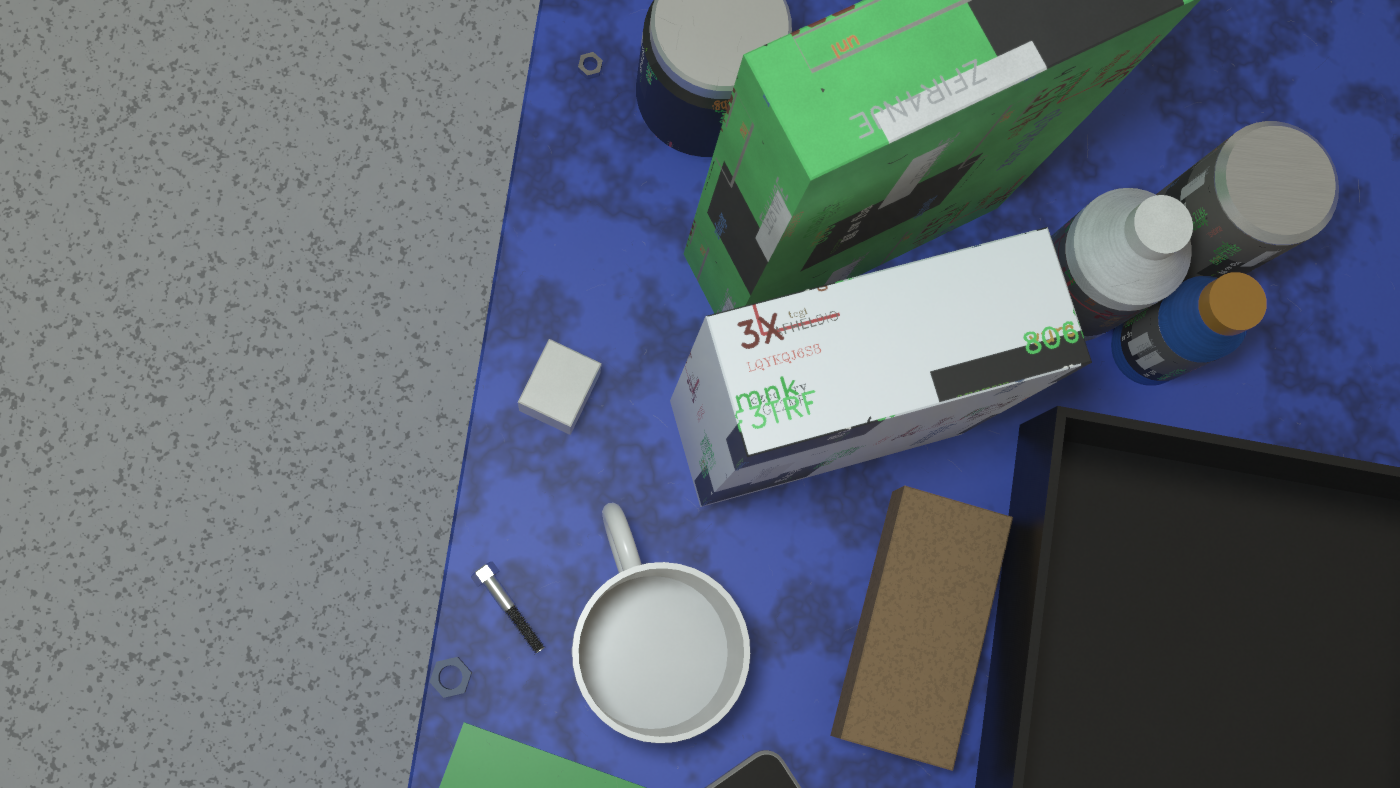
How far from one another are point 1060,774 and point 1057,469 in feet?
0.57

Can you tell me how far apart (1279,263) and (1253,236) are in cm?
14.1

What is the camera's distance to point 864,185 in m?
0.61

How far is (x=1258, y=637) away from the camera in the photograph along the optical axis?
822 millimetres

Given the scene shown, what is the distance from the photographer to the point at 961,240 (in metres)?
0.85

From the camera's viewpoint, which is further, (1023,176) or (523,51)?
(523,51)

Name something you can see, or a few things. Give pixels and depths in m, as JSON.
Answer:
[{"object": "can", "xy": [1255, 197], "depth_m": 0.740}, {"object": "jar", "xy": [699, 64], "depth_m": 0.748}]

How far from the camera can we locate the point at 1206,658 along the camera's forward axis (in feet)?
2.68

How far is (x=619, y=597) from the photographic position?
793mm

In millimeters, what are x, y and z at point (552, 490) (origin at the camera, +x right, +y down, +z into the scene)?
(-81, 53, 803)

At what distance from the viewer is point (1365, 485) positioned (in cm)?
81.8

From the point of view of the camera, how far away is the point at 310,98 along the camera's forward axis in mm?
1470

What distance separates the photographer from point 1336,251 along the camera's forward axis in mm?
871

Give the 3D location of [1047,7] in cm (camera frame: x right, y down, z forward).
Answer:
(13.5, -15.1, 56.9)

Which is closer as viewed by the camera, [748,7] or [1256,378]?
[748,7]

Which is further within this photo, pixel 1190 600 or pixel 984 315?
pixel 1190 600

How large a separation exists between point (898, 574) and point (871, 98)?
1.014ft

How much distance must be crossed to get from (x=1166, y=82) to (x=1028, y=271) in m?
0.32
